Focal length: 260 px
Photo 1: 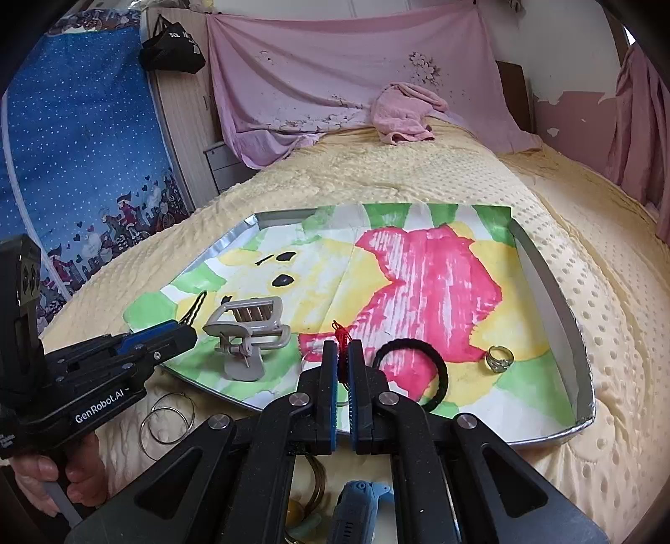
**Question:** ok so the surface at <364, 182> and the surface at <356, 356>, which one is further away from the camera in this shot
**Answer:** The more distant is the surface at <364, 182>.

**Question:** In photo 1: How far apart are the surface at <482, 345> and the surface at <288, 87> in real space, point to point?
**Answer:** ~1476 mm

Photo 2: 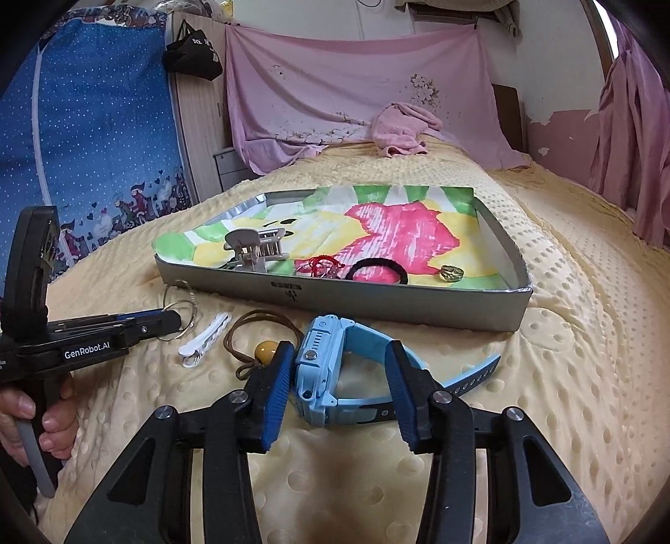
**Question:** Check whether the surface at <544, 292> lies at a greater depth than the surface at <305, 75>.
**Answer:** nope

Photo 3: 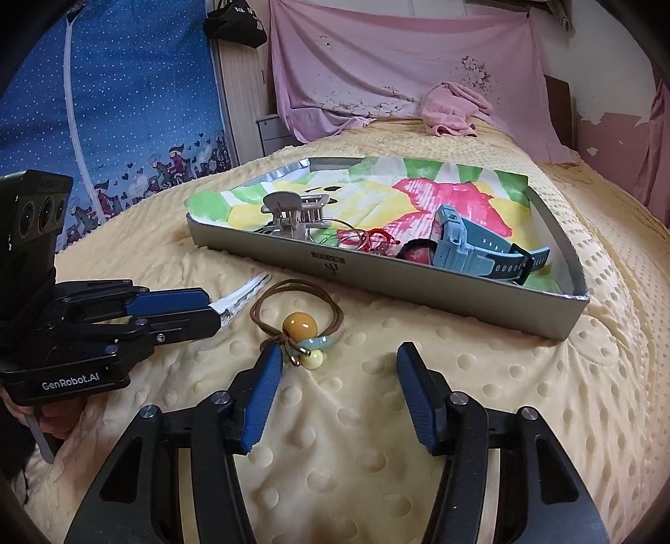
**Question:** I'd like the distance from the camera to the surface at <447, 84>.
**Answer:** 924 mm from the camera.

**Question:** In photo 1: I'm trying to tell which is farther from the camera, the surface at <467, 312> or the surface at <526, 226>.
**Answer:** The surface at <526, 226> is more distant.

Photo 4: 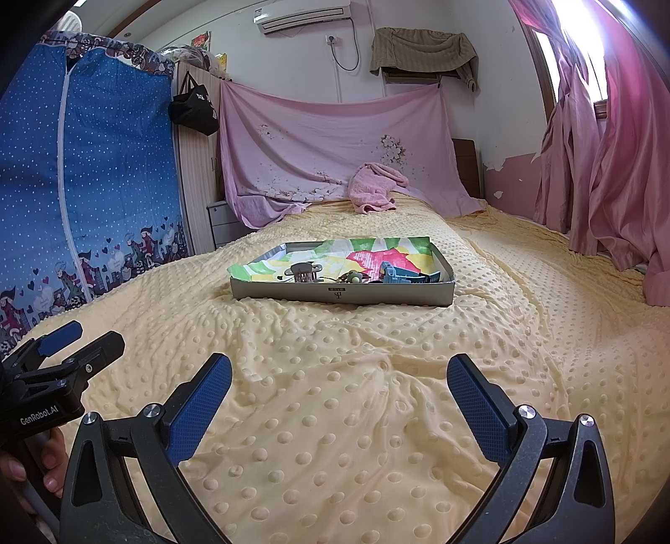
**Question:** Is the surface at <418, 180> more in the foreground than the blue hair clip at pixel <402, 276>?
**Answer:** nope

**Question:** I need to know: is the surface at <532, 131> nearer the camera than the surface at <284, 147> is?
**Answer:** yep

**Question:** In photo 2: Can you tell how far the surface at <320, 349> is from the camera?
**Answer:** 111 mm or so.

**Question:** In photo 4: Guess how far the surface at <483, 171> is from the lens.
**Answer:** Estimated at 1581 mm.

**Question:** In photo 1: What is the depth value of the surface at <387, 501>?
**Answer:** Estimated at 79 mm.

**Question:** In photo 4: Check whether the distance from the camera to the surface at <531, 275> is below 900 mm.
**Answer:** yep

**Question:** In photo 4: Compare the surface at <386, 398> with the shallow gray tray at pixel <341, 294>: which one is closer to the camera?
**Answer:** Going with the surface at <386, 398>.

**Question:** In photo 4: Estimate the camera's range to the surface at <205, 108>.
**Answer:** Its depth is about 1089 mm.

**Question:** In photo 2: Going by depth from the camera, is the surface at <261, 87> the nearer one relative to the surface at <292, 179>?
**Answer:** nope

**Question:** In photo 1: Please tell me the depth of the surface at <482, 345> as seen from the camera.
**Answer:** Its depth is about 159 mm.

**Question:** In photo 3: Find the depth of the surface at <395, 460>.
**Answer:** 80 mm or so.

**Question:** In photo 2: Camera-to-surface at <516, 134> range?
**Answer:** Roughly 1118 mm.

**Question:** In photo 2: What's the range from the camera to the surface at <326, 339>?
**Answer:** Close to 117 mm.

